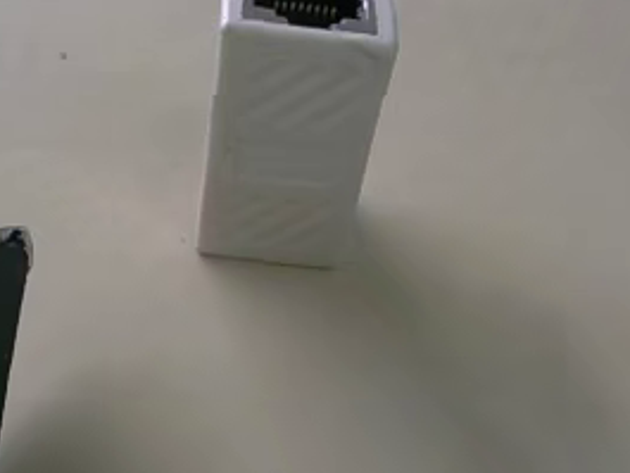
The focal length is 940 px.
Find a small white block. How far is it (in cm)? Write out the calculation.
Pixel: (307, 32)
Edge pixels: (211, 104), (377, 123)
Size in the image = sqrt((377 - 211)^2 + (123 - 104)^2) = 167 px
True size ≈ 1.9 cm
Distance = focal length * true size / size in the image = 940 * 1.9 / 167 = 10.7 cm
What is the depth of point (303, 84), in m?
0.107
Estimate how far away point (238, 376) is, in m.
0.115
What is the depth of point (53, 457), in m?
0.102
